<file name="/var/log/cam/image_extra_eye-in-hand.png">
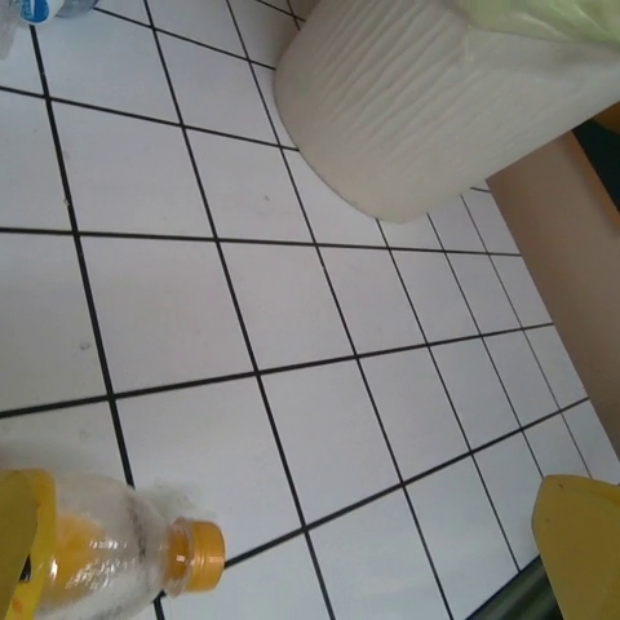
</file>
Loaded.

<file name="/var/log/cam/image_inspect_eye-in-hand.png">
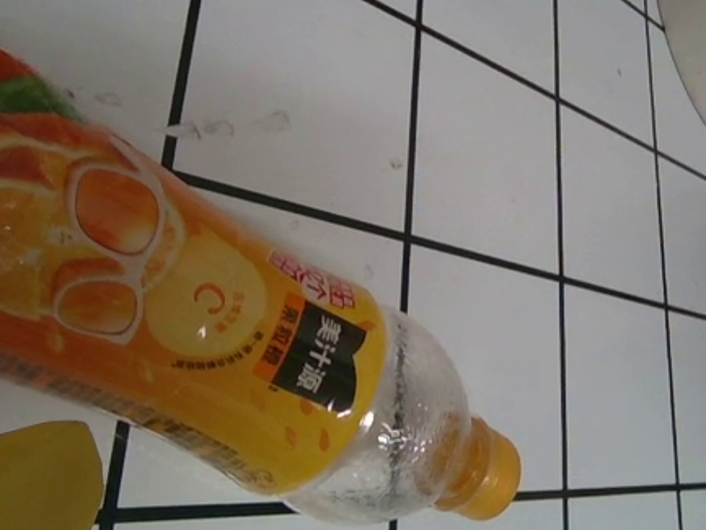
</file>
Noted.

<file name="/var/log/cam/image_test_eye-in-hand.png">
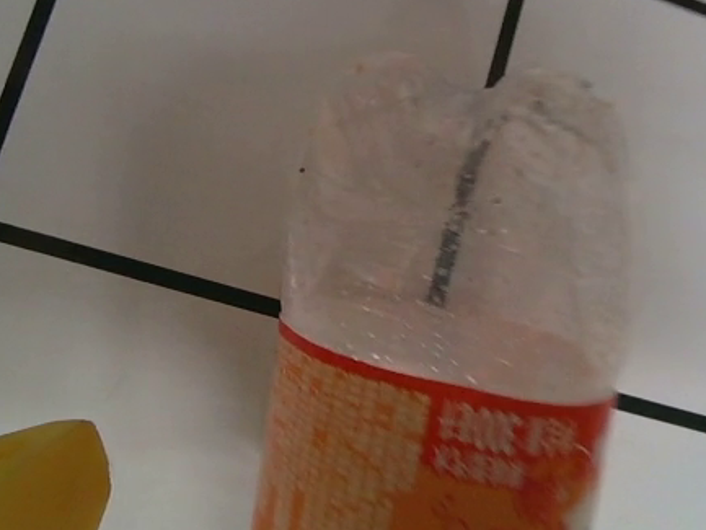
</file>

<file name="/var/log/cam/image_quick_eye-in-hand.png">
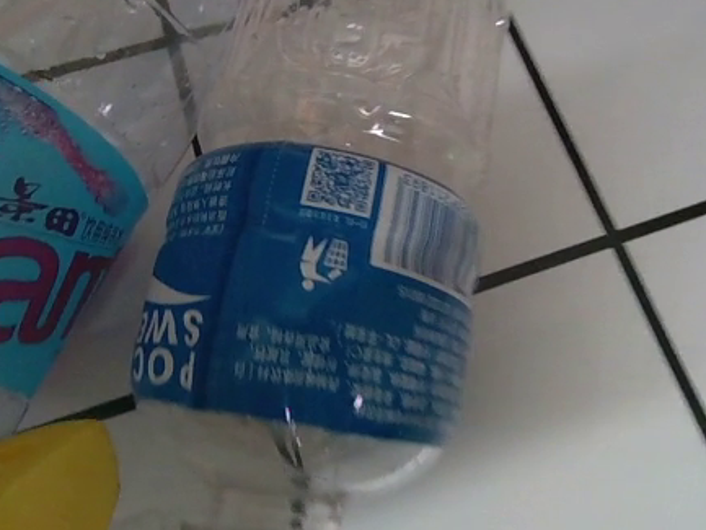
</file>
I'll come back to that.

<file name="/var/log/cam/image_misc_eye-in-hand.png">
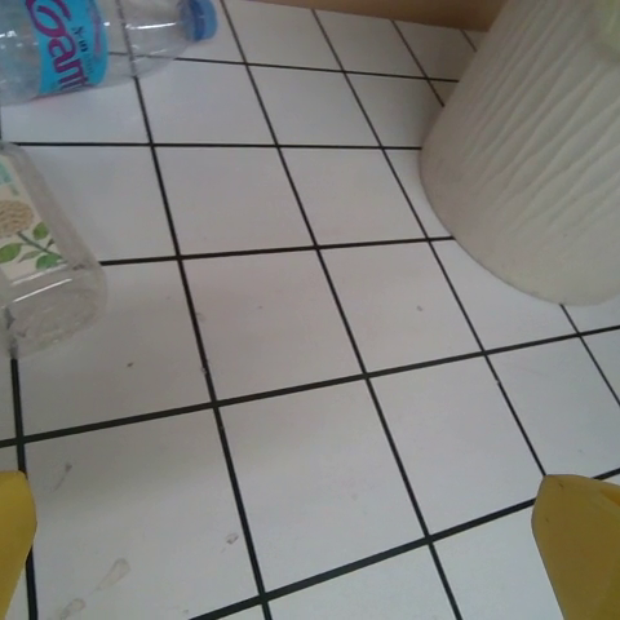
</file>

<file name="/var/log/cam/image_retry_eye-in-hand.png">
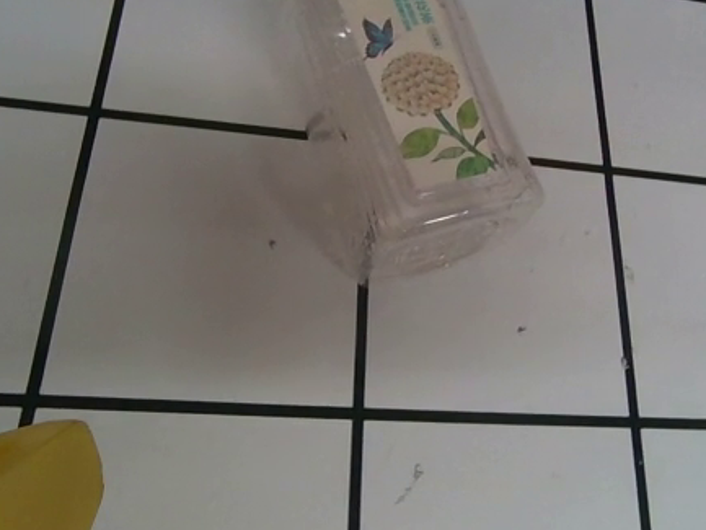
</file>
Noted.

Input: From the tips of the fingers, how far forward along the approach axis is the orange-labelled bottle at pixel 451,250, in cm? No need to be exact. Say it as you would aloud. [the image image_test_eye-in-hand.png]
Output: two centimetres
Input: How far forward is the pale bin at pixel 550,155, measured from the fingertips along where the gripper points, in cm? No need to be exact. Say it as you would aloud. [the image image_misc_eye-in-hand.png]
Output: twenty-six centimetres
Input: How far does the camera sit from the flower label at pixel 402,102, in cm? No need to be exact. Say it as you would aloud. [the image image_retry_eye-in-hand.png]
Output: nineteen centimetres
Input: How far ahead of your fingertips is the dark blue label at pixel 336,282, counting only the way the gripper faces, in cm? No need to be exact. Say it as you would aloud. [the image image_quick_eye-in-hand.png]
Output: two centimetres
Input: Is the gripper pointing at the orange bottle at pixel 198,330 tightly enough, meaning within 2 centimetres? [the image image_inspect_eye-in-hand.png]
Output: nope
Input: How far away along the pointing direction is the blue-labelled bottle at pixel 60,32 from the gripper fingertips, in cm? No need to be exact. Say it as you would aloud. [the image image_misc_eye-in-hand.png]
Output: twenty-nine centimetres
